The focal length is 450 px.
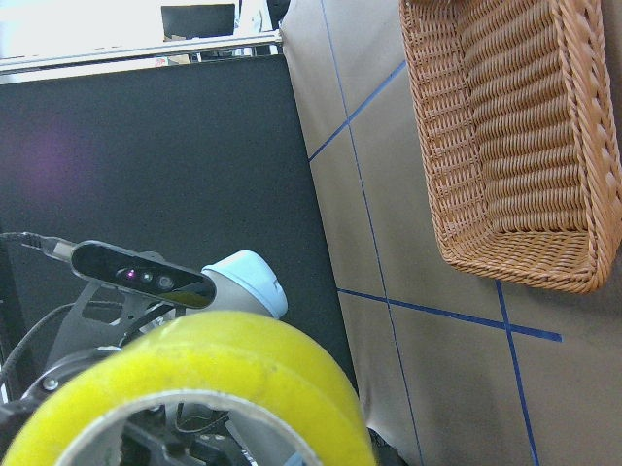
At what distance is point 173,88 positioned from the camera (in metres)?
1.285

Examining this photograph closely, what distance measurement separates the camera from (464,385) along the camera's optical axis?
72.8 centimetres

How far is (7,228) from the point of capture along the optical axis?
3.873 ft

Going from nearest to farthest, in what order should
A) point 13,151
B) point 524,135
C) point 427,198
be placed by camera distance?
point 524,135 < point 427,198 < point 13,151

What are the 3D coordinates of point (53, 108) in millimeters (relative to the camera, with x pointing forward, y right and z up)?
(1220, -702, 336)

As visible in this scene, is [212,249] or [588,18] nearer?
[588,18]

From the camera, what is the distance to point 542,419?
55.3cm

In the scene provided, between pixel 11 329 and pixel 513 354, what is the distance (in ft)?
3.922

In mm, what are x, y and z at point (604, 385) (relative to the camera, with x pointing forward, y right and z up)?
(446, 292, -154)

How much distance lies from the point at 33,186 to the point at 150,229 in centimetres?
32.0

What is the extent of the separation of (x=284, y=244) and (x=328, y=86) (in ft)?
1.584

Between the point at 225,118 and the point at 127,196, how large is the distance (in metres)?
0.355

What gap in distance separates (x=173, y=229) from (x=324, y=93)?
1.845 ft

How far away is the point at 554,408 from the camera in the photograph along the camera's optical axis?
52.6cm

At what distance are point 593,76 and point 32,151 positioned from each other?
1.296 meters

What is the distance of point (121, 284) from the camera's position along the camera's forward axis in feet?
0.988

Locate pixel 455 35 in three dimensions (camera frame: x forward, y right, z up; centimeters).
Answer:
(53.7, 17.1, 23.5)

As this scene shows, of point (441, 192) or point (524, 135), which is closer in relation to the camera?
point (524, 135)

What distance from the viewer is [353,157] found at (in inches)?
39.19

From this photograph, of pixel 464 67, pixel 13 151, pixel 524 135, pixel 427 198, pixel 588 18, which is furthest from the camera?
pixel 13 151

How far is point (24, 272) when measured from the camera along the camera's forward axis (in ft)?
3.857

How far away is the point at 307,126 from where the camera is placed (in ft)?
4.273

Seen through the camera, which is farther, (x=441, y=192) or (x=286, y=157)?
(x=286, y=157)
